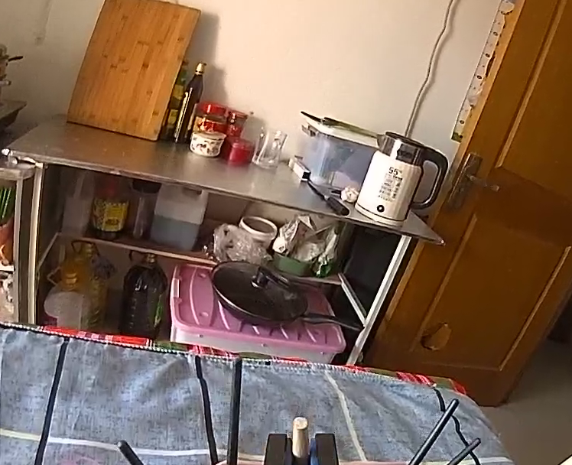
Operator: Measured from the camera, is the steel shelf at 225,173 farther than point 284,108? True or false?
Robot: false
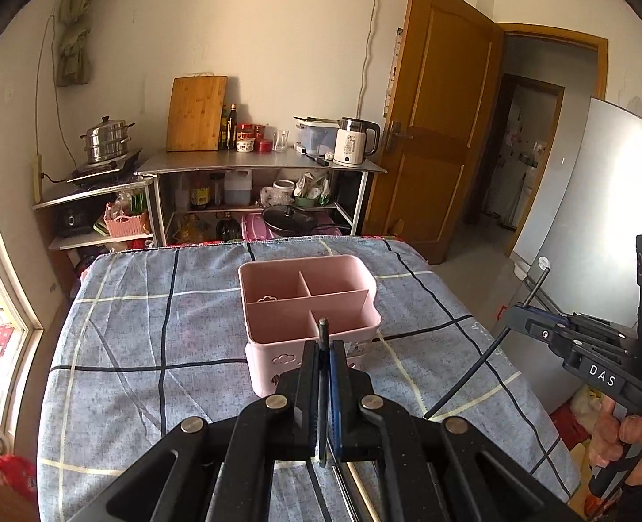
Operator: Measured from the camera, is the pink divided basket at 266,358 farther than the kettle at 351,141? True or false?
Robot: false
